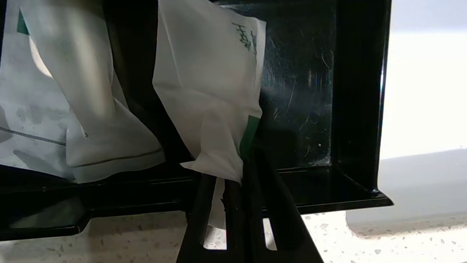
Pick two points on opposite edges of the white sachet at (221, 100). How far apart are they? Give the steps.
Real span ≈ 3.2 cm
Endpoints: (160, 99), (258, 102)
Span in pixels = √((258 - 160)² + (102 - 99)²) = 98 px
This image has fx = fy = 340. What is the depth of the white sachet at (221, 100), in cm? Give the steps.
Depth = focal length · real span / span in pixels = 340 · 3.2 / 98 = 11.1 cm
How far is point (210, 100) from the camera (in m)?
0.108
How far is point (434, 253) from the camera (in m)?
0.212
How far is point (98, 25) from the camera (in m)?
0.140
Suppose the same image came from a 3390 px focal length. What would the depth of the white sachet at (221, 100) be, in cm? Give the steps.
Depth = focal length · real span / span in pixels = 3390 · 3.2 / 98 = 110.7 cm
